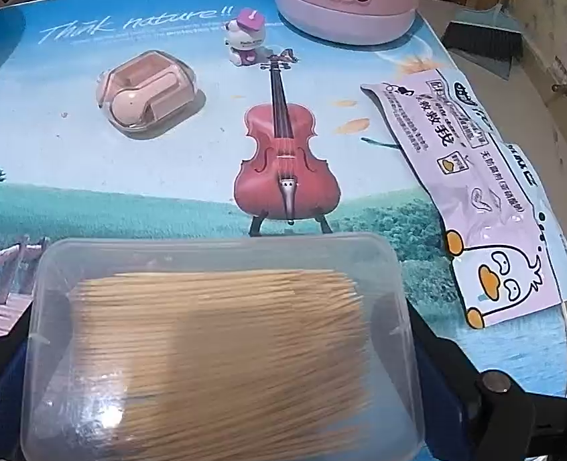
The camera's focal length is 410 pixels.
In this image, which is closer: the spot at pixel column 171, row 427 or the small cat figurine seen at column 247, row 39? The spot at pixel column 171, row 427.
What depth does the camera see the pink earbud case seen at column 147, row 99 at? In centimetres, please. Roughly 17.3 cm.
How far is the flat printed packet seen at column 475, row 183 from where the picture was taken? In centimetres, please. Roughly 17.5 cm.
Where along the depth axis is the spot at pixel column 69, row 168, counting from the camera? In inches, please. Roughly 6.9 in.
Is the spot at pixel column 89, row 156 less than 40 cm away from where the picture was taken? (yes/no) Yes.
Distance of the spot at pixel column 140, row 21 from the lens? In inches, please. Roughly 10.2 in.
